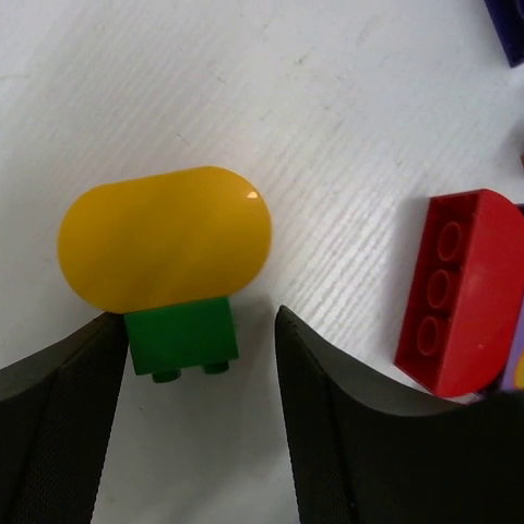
**Question:** If a person has spotted the red lego located at (475, 253), is looking rightward in the picture the right advice for finding the green lego located at (177, 337)?
(1) yes
(2) no
**Answer:** (2)

**Question:** Which direction, right or left as seen in the image, should the green lego located at (177, 337) be nudged to get it farther from the red lego located at (475, 253)?
(1) left
(2) right
**Answer:** (1)

**Question:** Which has less clearance from the photo's top edge, the red lego located at (475, 253) or the green lego located at (177, 337)?
(1) the red lego
(2) the green lego
**Answer:** (1)

